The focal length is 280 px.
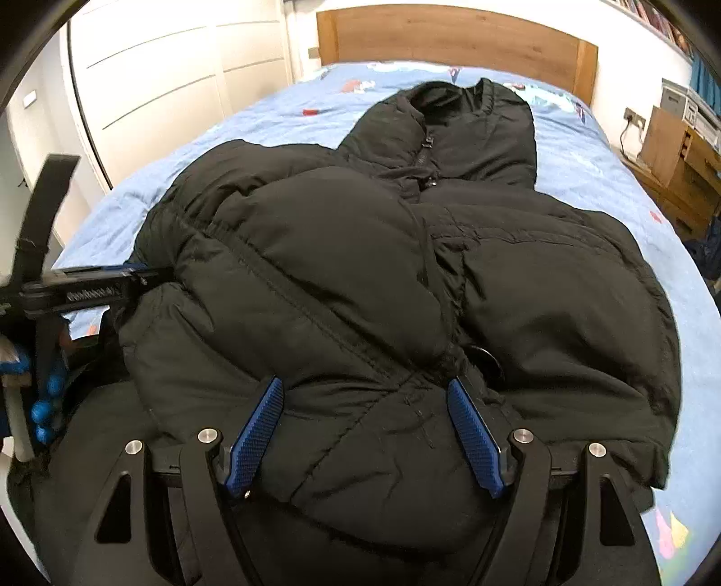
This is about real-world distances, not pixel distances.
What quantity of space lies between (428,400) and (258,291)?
3.59 inches

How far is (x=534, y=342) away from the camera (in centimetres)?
11.4

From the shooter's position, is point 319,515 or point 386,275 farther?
point 386,275

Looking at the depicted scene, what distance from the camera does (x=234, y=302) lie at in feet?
0.39

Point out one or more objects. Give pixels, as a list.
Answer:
- wooden headboard (450, 35)
- wooden bedside cabinet (680, 166)

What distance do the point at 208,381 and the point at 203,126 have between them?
4.598ft

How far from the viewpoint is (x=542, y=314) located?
113mm

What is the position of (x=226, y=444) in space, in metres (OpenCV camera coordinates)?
(-0.042, 0.042, 0.066)

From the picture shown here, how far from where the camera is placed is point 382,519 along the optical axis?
70 mm

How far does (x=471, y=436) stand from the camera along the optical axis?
0.08 m

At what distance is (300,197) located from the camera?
0.425 feet

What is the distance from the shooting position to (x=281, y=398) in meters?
0.11

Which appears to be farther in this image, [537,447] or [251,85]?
[251,85]

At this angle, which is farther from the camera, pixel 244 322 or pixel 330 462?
pixel 244 322

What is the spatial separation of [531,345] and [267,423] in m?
0.12

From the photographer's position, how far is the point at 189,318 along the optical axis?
0.12m

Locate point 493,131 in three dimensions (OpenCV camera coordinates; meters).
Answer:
(0.164, -0.222, 0.275)

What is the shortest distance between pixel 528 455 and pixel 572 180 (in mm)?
535
